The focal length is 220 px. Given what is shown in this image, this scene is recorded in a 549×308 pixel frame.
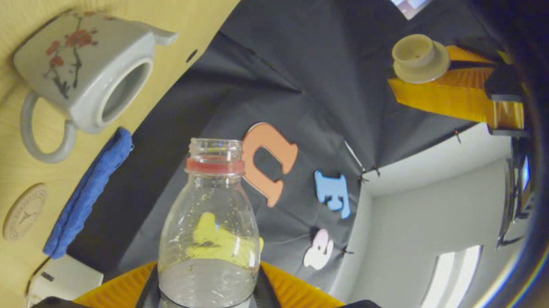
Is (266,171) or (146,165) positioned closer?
(146,165)

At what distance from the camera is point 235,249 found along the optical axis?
0.10 metres

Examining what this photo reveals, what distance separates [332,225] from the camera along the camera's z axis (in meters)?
1.21

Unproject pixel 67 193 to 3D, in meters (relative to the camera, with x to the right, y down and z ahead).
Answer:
(-0.393, 0.085, 0.276)

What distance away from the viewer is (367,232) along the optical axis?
2.27 m

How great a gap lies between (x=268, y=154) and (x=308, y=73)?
49.1 cm

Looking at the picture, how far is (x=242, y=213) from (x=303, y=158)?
104.1 centimetres

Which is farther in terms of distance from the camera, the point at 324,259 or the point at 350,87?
the point at 324,259

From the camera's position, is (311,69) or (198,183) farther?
(311,69)

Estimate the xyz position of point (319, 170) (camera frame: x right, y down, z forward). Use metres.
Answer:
(0.260, 0.102, 1.220)

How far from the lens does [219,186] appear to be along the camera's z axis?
0.11m

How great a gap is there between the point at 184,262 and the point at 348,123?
1292mm

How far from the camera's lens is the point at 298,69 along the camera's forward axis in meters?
1.00

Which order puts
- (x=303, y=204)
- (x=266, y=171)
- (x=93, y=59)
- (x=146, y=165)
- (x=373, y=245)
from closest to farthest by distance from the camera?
(x=93, y=59) → (x=146, y=165) → (x=266, y=171) → (x=303, y=204) → (x=373, y=245)

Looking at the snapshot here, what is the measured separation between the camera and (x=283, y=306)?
0.08 m

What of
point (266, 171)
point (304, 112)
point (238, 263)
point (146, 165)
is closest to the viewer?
point (238, 263)

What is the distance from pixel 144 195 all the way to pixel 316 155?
917mm

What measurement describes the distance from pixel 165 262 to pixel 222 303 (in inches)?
1.66

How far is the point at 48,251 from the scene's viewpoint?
22.5 cm

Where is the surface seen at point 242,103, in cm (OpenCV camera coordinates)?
(-13.0, -25.3, 92.9)

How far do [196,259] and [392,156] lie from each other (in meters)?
1.61

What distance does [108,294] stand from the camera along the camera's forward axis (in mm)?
62

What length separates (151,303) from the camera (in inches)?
3.07
